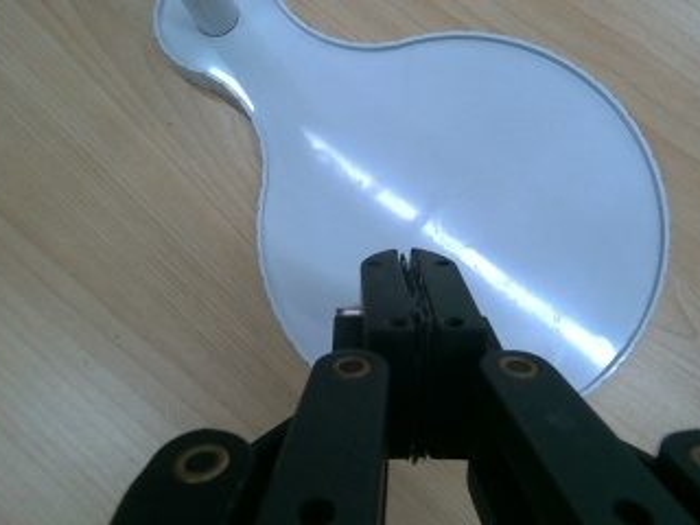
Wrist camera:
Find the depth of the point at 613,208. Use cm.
Approximately 19.2 centimeters.

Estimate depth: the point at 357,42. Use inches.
The camera is 8.7 inches from the point at 357,42.

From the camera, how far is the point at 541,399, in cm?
The point at 541,399 sits about 6.3 centimeters away.

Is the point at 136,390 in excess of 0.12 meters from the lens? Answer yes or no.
Yes.

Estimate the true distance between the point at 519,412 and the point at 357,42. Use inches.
Approximately 8.0 inches.

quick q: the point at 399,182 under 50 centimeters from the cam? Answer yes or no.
Yes.

